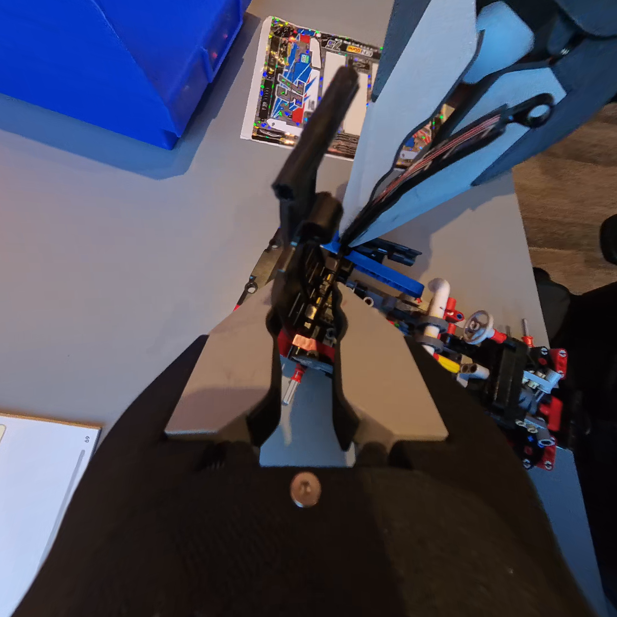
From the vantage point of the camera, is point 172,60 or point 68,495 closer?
point 68,495

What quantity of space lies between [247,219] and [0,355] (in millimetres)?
185

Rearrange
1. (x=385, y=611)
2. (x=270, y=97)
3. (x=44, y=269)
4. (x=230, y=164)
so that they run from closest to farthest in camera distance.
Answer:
(x=385, y=611) < (x=44, y=269) < (x=230, y=164) < (x=270, y=97)

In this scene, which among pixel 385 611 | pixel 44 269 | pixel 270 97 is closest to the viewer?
pixel 385 611

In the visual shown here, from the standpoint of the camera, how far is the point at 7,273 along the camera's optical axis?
17.6 centimetres

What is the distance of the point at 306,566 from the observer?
0.134ft

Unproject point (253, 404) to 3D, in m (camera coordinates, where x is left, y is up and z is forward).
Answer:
(0.015, -0.026, 0.070)

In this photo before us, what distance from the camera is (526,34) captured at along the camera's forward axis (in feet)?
0.340

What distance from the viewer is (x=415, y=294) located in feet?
0.543

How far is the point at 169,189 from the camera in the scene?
8.28 inches

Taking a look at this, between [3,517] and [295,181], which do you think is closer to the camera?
[295,181]

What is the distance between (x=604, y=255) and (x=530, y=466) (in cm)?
31.8

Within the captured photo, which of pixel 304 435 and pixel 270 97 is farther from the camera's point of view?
pixel 270 97

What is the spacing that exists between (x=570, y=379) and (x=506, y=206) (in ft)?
0.666

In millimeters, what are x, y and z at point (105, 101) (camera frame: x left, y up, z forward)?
(142, 144, 181)

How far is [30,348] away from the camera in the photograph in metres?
0.168

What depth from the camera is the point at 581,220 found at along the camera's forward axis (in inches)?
48.39

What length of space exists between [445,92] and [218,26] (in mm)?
201

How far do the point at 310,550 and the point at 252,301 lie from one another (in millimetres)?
85

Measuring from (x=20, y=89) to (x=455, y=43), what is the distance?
0.294m

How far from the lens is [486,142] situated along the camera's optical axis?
9.2 cm

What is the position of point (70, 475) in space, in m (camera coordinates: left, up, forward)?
(0.141, -0.099, 0.153)

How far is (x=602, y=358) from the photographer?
0.891ft
